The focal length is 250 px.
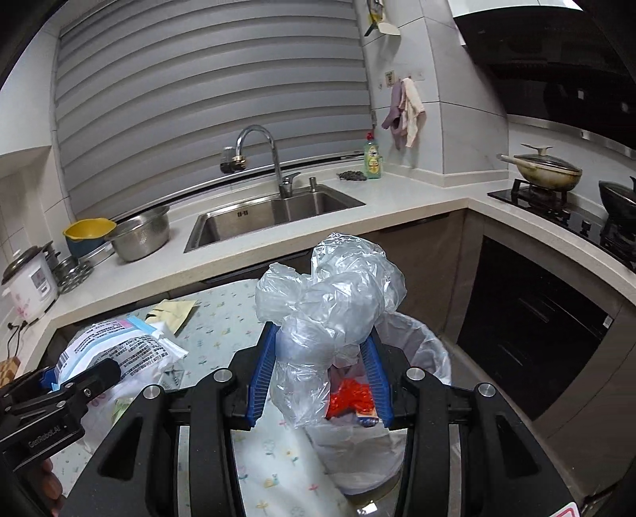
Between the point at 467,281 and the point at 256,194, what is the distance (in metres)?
1.01

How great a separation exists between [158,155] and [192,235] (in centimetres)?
51.1

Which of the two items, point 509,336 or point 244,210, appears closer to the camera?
point 509,336

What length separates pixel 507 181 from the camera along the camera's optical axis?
967mm

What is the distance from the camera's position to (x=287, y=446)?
23.8cm

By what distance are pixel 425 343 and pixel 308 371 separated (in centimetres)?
32.2

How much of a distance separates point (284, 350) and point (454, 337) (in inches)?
48.03

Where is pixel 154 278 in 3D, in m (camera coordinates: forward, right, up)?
(0.530, -0.423, -0.027)

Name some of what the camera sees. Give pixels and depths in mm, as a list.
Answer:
- trash bin [431,358]: 346 mm
- crumpled plastic bag [318,318]: 114 mm

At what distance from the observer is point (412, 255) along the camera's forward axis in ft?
2.62

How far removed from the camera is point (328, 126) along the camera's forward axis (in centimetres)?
108.4

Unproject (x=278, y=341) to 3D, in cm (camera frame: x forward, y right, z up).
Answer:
(11.4, -2.0, -3.6)

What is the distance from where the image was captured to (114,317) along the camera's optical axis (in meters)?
0.52

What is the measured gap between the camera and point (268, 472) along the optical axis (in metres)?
0.21

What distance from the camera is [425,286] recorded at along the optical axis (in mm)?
900

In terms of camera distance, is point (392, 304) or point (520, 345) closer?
point (392, 304)

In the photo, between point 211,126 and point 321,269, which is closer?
point 321,269

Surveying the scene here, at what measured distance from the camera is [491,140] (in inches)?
33.84
